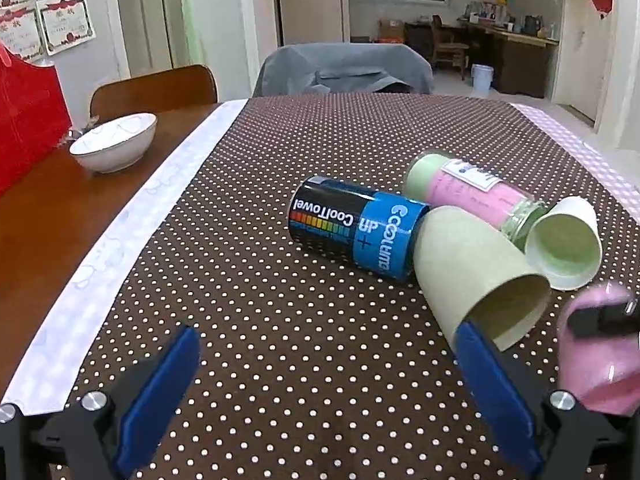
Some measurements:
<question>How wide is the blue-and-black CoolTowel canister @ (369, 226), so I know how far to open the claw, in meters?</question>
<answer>0.059</answer>
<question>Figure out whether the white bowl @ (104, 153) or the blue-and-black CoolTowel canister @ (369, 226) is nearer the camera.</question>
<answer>blue-and-black CoolTowel canister</answer>
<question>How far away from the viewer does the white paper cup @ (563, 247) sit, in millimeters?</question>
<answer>272</answer>
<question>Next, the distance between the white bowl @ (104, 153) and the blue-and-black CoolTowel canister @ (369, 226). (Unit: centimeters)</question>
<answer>44.8</answer>
